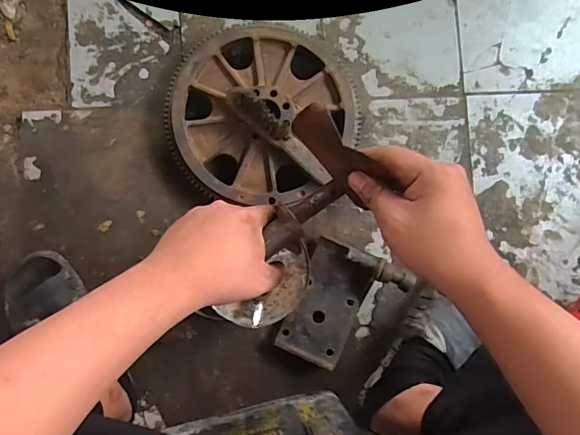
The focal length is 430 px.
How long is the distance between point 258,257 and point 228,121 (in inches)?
14.44

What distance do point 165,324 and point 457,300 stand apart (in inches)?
8.45

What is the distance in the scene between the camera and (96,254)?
2.244 ft

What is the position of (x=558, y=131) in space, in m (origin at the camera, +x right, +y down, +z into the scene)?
(0.469, -0.151, 0.797)

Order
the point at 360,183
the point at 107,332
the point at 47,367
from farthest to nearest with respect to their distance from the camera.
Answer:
1. the point at 360,183
2. the point at 107,332
3. the point at 47,367

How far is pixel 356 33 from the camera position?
2.473 ft

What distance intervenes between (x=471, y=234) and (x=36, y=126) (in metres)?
0.660

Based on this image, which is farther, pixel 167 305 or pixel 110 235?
pixel 110 235

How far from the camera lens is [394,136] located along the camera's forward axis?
2.487 ft

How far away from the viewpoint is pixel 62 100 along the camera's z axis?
2.210 ft

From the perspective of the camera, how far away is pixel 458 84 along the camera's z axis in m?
0.777

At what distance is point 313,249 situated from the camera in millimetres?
724

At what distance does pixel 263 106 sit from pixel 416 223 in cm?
38.4

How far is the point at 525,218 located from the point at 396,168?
21.81 inches

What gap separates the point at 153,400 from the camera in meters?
0.686

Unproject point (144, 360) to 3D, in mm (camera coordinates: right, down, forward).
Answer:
(-240, 235, 685)

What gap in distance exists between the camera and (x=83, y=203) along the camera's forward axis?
0.678 metres

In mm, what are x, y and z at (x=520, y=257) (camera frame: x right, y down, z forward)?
(399, 71, 784)

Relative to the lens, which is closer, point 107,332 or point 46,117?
point 107,332

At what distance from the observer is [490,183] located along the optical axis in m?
0.788

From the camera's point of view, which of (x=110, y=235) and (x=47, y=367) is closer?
(x=47, y=367)

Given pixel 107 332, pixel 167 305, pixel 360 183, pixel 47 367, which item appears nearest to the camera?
pixel 47 367

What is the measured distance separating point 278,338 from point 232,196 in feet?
0.794
